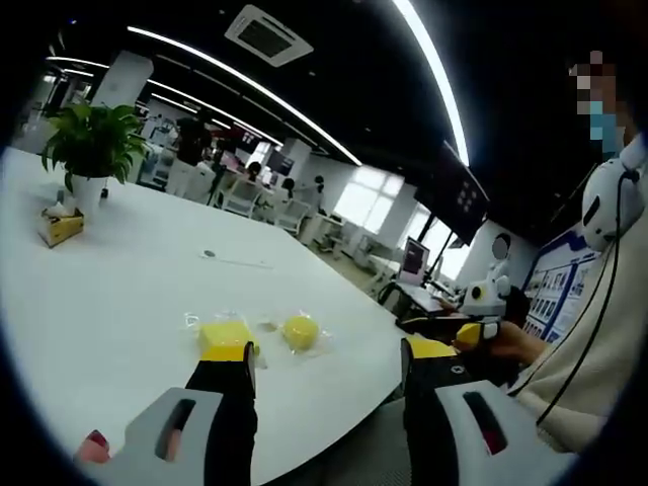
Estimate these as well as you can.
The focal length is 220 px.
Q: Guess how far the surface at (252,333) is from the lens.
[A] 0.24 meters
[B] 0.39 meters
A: B
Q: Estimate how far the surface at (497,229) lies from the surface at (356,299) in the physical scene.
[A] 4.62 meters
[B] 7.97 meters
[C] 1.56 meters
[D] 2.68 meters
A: A
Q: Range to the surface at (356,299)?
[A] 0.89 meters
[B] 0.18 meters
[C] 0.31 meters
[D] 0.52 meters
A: A
